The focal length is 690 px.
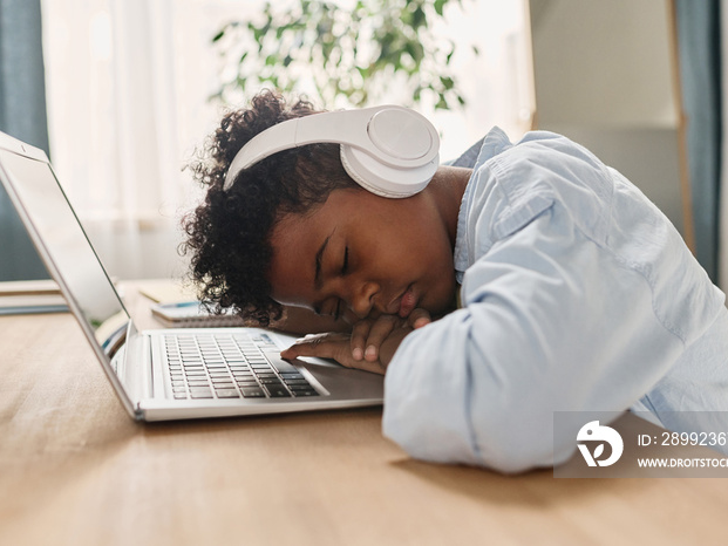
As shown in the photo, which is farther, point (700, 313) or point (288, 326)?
point (288, 326)

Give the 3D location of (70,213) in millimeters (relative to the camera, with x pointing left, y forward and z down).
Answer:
(378, 895, -76)

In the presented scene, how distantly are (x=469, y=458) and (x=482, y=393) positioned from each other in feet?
0.15

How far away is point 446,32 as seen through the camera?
3.00 meters

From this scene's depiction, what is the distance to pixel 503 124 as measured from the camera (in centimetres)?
303

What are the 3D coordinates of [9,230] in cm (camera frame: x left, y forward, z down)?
(133, 262, -16)

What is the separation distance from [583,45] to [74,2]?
1.91 metres

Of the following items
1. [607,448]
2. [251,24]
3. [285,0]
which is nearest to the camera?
[607,448]

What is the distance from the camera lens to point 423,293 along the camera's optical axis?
87 centimetres

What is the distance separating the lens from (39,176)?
803 millimetres

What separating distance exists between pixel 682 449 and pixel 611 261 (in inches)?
6.1

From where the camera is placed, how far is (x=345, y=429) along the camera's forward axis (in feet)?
1.83

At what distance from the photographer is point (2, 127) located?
8.45 feet

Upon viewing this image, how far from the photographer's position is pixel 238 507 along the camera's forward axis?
401mm

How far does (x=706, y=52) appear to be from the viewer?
2.66 metres

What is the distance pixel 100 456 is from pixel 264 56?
2213 millimetres

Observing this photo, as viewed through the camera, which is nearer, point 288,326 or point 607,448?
point 607,448

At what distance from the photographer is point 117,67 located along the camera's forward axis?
8.74 ft

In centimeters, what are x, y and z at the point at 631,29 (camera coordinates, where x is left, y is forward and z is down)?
(-100, 260, -91)

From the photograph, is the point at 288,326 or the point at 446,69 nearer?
the point at 288,326

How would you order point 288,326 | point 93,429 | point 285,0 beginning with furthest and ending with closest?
point 285,0 > point 288,326 > point 93,429

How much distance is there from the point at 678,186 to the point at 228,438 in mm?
2514

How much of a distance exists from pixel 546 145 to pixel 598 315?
11.0 inches
